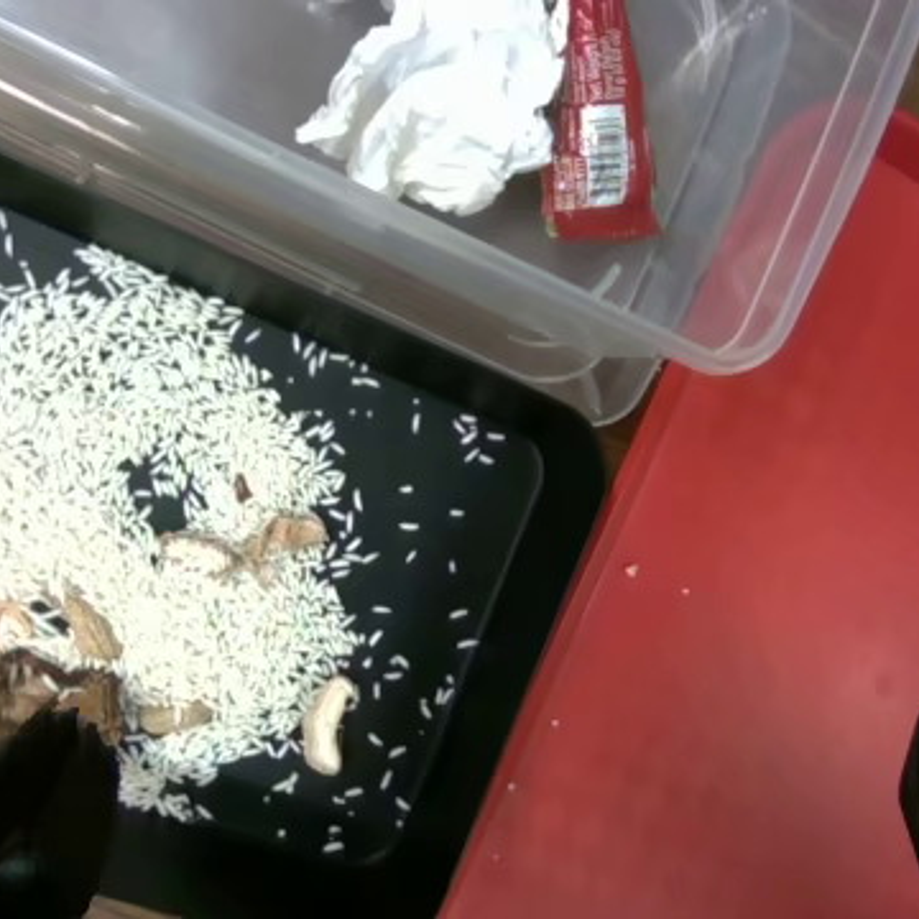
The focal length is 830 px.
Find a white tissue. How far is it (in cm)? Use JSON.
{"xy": [432, 118], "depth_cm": 26.0}
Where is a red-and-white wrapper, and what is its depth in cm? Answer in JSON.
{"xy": [601, 169], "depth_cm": 28.0}
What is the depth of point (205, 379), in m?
0.274
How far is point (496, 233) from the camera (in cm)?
29.1
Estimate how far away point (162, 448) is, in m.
0.271
